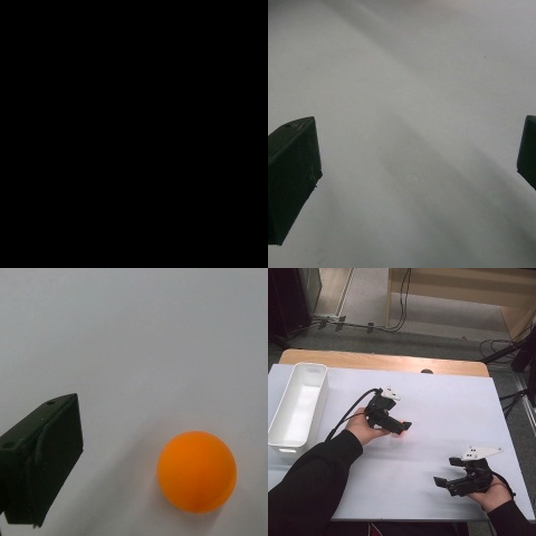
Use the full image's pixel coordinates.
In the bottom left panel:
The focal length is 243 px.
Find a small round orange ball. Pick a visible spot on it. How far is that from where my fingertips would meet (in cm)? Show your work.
Where the fingertips would meet: at (185, 415), depth ≈ 11.2 cm
Small round orange ball: at (197, 471), depth ≈ 10.9 cm
Forward = object depth - fingertip depth = 10.9 - 11.2 = -0.3 cm
Right of the fingertips ≈ 0.5 cm
Down from the fingertips ≈ 2.5 cm
Distance = sqrt(forward^2 + right^2 + down^2) = sqrt((-0.3)^2 + 0.5^2 + 2.5^2) = 2.6 cm
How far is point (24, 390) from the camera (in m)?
0.16
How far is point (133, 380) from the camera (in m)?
0.17
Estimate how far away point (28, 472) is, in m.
0.06
